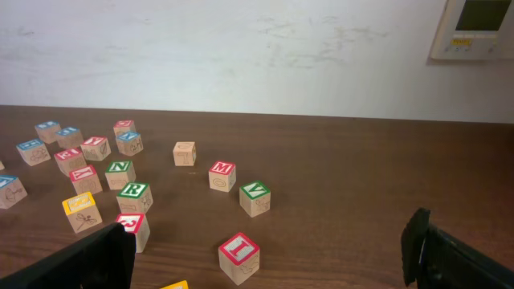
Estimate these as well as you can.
Q: A rangefinder aimed at the red-faced cube at (95,147) accidentally measured the block at (239,251) instead. Is the resulting reading for the red-faced cube at (95,147) too high or too low?
A: too low
Q: If a flashlight at the red-faced cube at (95,147) were aimed straight at the green-faced cube at (254,192), which way across the photo would its beam point, right or left?
A: right
Q: If the red-faced cube at (95,147) had to be moved to sit on the centre marker, should it go left or right?
A: right
